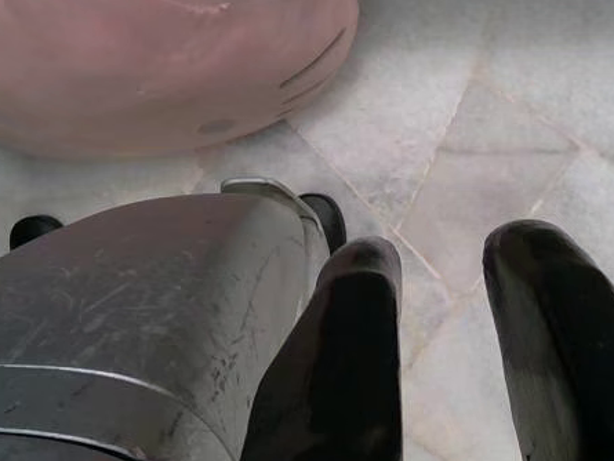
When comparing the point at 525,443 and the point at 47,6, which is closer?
the point at 525,443

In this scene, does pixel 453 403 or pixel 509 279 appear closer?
pixel 509 279

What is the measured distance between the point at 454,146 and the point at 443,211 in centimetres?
7.3

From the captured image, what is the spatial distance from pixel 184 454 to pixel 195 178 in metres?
0.551

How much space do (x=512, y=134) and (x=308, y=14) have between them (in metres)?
0.292

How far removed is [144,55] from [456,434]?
51.2 cm

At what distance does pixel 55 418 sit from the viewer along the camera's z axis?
97 mm

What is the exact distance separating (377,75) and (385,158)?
91 mm

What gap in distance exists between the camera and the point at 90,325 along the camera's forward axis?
118mm

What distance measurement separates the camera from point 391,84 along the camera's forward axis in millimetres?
606

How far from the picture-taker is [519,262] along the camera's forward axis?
8.2cm

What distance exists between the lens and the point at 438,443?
63.1 cm

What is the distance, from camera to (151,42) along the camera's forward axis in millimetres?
359

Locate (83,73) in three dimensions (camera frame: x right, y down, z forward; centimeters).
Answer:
(-14.0, -9.9, 36.4)

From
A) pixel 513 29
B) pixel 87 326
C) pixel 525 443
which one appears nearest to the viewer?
pixel 525 443

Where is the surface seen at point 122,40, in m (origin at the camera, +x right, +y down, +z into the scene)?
(-0.114, -0.118, 0.354)

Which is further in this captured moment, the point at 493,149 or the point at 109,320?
the point at 493,149

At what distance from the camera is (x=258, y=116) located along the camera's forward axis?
0.532 m

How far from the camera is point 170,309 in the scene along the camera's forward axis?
123 mm

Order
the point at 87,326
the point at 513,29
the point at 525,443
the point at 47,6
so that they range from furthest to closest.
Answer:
the point at 513,29 → the point at 47,6 → the point at 87,326 → the point at 525,443

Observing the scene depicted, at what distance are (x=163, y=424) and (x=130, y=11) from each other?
300 mm

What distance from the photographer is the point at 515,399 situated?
0.280 feet

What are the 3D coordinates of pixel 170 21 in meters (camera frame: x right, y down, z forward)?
(-0.084, -0.130, 0.351)
